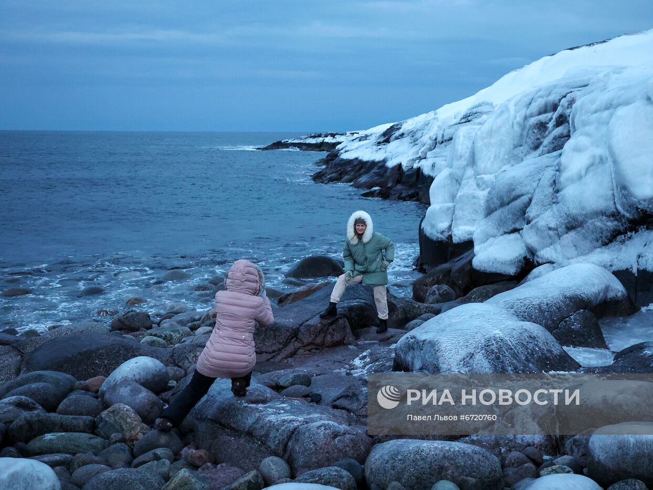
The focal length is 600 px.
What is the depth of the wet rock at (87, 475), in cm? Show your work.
Edge pixels: (71, 483), (102, 464)
True span ≈ 26.5 cm
Apparent span = √((102 - 71)² + (483 - 464)²) = 36 px
Distance from the camera = focal length × true span / apparent span = 600 × 26.5 / 36 = 441.7 cm
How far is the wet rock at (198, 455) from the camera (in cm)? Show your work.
Edge pixels: (183, 455), (214, 460)
True span ≈ 25.2 cm
Apparent span = √((214 - 183)² + (460 - 455)²) = 31 px
Distance from the camera = focal length × true span / apparent span = 600 × 25.2 / 31 = 487.7 cm
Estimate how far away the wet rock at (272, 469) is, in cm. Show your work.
Edge pixels: (262, 476), (288, 464)
True span ≈ 20.9 cm
Apparent span = √((288 - 262)² + (476 - 464)²) = 29 px
Distance from the camera = focal length × true span / apparent span = 600 × 20.9 / 29 = 432.4 cm
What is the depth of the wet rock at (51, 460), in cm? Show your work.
Edge pixels: (29, 458), (71, 455)
True span ≈ 32.4 cm
Apparent span = √((71 - 29)² + (458 - 455)²) = 42 px
Distance from the camera = focal length × true span / apparent span = 600 × 32.4 / 42 = 462.9 cm
